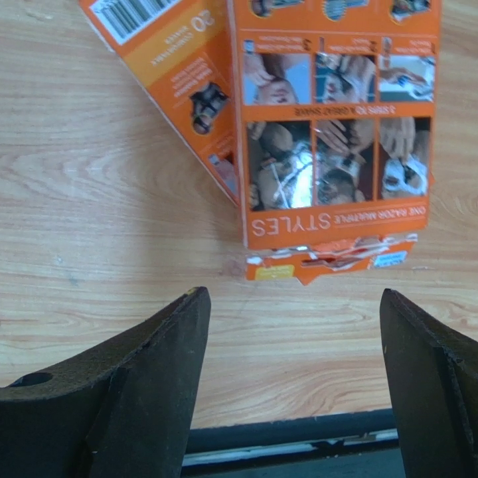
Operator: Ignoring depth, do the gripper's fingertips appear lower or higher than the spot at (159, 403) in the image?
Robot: higher
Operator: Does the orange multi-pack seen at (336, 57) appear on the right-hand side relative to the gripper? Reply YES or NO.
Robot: YES
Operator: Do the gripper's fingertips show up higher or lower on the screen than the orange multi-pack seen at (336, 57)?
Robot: lower
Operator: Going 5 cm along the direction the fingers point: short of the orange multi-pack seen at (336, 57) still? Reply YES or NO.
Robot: YES
